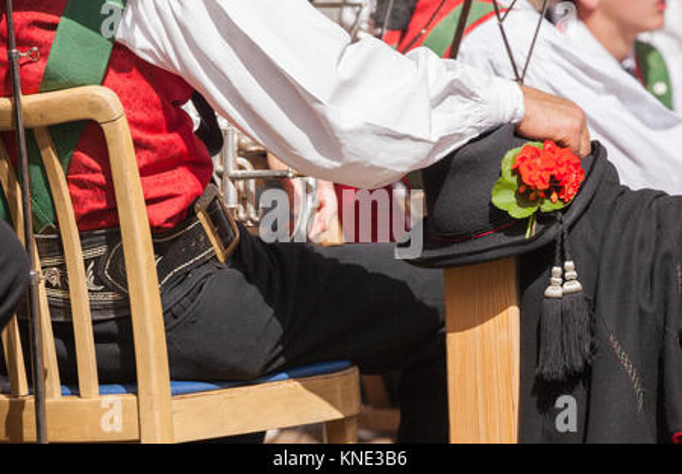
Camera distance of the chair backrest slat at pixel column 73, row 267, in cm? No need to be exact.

186 centimeters.

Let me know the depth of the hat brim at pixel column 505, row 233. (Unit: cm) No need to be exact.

187 centimeters or so.

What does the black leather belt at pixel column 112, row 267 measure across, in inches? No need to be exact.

I'd estimate 4 inches.

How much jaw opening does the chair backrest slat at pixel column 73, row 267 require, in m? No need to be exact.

Close to 0.02 meters.

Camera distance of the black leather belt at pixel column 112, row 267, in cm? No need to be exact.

The depth is 191 centimeters.

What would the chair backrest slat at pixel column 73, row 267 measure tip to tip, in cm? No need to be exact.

About 37 centimeters.

